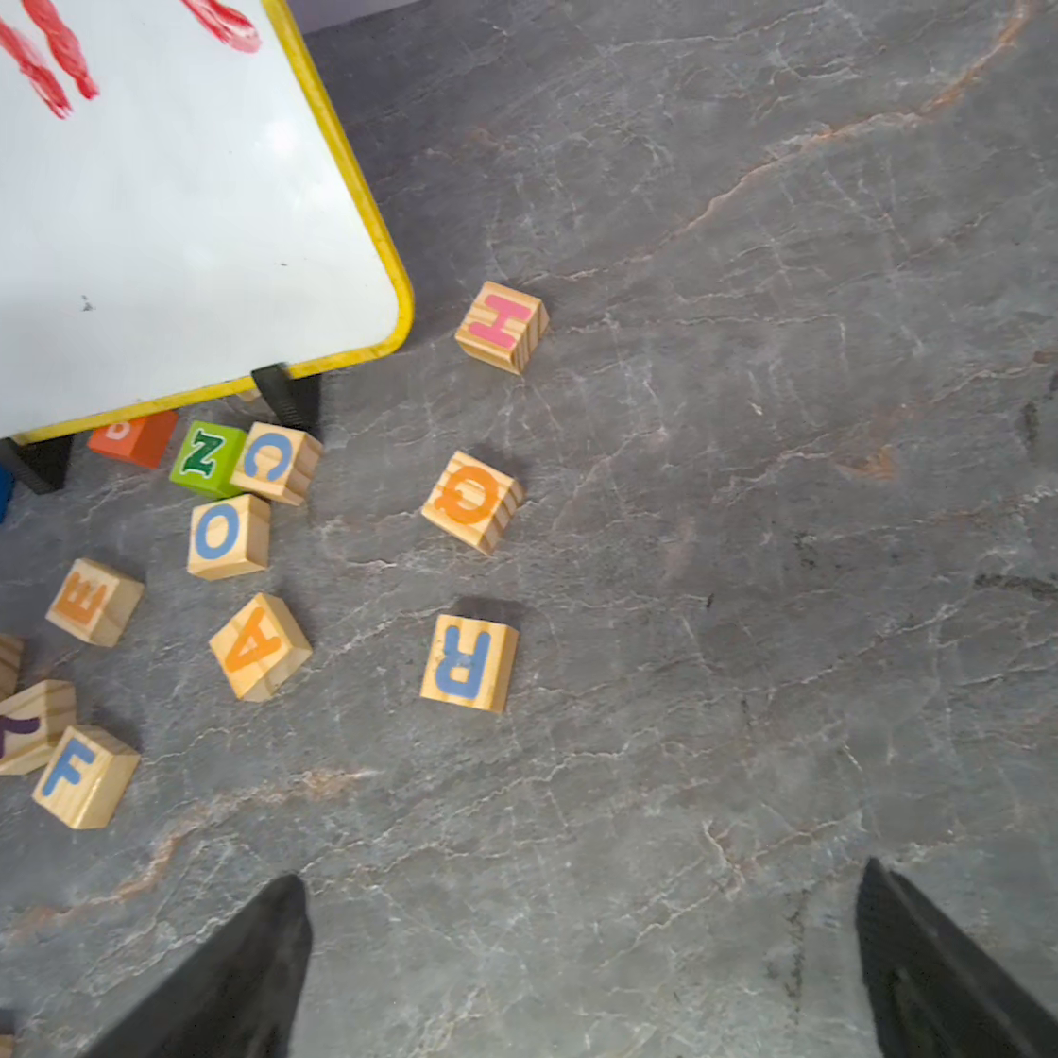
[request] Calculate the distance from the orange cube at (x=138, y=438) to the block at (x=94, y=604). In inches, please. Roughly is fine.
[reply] The distance is about 3 in.
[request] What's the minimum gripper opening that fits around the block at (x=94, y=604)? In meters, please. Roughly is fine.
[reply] Close to 0.03 m.
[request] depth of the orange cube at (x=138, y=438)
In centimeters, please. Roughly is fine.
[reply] About 31 cm.
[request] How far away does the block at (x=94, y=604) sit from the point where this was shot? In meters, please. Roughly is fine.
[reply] It's about 0.29 m away.
